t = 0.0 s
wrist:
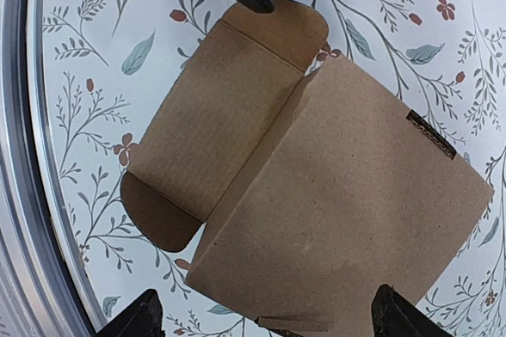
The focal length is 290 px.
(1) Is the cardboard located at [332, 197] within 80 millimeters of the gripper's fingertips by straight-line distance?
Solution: yes
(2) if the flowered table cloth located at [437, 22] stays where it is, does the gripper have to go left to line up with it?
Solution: no
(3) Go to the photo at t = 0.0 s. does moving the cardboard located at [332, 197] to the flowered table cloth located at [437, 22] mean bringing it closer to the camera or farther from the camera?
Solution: farther
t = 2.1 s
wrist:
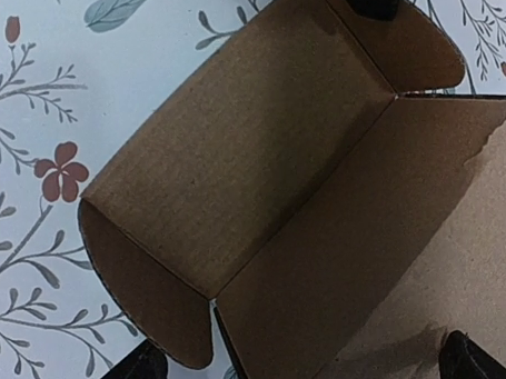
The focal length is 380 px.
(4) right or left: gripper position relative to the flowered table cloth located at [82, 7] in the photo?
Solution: right
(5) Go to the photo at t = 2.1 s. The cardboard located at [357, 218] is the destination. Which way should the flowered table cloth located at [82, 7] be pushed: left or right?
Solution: right
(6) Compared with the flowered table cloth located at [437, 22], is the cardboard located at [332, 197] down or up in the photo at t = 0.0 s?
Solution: down
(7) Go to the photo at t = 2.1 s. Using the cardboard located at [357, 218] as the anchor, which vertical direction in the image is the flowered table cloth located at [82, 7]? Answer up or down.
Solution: up
